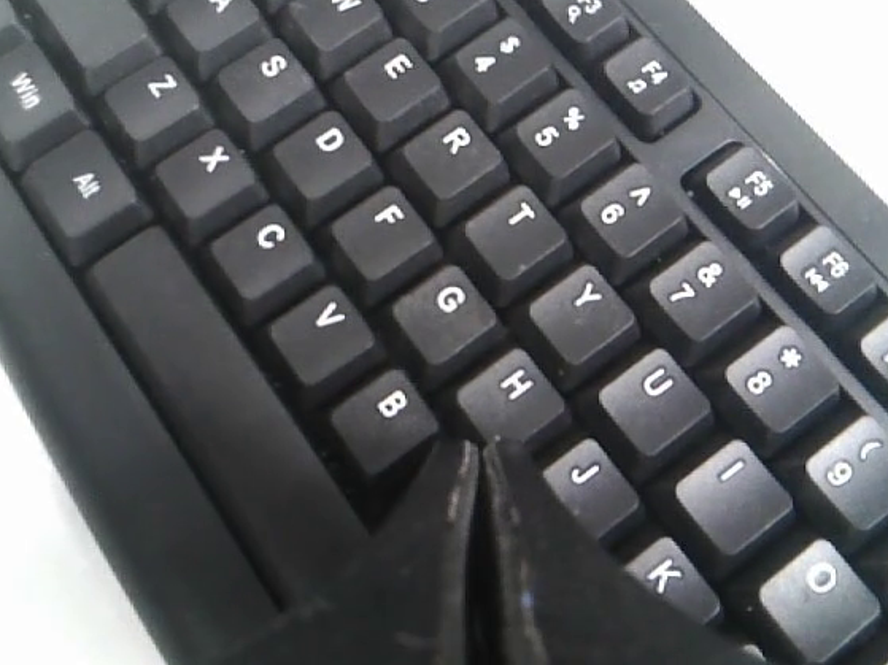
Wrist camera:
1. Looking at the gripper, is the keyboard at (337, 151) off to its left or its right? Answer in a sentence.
I'd say left.
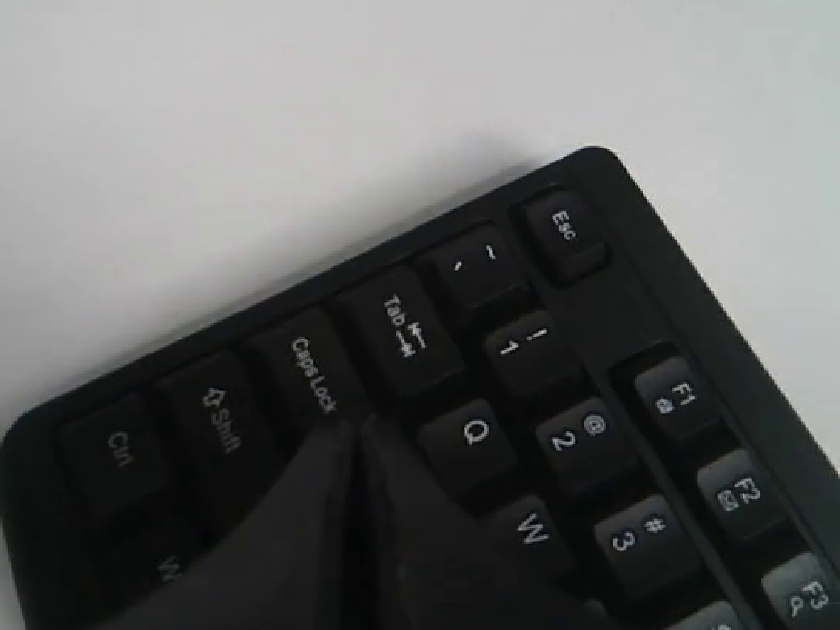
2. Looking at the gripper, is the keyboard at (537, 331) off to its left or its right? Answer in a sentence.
I'd say right.
